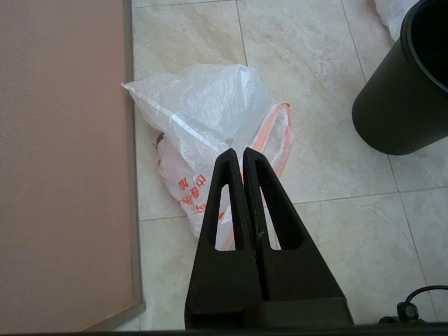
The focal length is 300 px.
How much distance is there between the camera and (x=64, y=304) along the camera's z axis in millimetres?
359

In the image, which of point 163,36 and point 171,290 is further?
point 163,36

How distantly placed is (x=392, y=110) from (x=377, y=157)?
0.554 ft

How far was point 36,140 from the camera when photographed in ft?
1.14

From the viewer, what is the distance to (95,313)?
0.43 metres

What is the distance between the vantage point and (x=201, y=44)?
0.84 m

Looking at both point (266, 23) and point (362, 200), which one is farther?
point (266, 23)

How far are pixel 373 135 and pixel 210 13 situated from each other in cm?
55.8

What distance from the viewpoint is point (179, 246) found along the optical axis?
2.084 feet

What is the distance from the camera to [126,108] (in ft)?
2.17

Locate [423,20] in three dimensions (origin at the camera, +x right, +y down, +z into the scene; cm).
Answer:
(38.3, -28.3, 60.0)

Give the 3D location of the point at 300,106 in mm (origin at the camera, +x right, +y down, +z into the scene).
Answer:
(193, -155, 786)

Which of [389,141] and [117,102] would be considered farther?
[389,141]

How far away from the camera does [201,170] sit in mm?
554

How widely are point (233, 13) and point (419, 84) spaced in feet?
1.87

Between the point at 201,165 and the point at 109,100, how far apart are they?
0.716 ft

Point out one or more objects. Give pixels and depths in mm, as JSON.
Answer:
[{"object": "limp white plastic new bag", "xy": [206, 121], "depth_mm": 571}]

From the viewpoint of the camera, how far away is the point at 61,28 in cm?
43.8
